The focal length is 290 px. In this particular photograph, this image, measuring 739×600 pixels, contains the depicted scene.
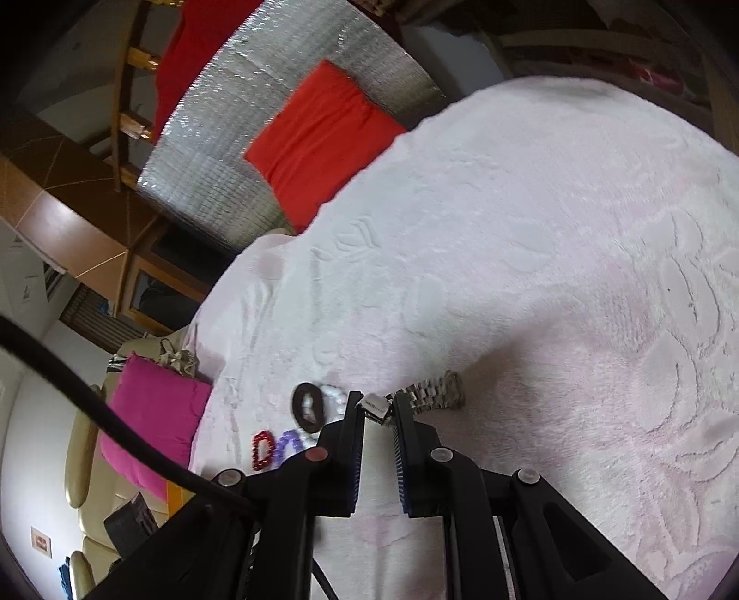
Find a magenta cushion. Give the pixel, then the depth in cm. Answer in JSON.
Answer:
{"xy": [148, 415], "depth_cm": 55.4}

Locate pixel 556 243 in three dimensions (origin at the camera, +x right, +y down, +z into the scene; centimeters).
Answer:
(12.9, -5.8, 16.6)

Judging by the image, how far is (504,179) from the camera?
0.227 m

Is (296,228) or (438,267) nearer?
(438,267)

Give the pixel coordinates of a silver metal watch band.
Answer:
[432,393]

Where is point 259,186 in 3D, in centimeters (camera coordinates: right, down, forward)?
(-40.9, -49.4, 86.6)

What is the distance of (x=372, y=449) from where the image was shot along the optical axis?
199 mm

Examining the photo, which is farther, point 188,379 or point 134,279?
point 134,279

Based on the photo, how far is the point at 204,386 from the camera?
0.652 meters

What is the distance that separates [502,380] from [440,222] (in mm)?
172

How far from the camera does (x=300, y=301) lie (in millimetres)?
412

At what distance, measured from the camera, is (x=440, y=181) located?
0.302m

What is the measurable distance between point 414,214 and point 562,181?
0.555 feet

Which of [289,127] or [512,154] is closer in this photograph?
[512,154]

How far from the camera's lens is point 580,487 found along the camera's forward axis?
0.315 ft

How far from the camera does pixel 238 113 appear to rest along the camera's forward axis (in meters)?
0.636

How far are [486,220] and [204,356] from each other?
78.6 cm

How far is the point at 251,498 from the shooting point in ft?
0.207
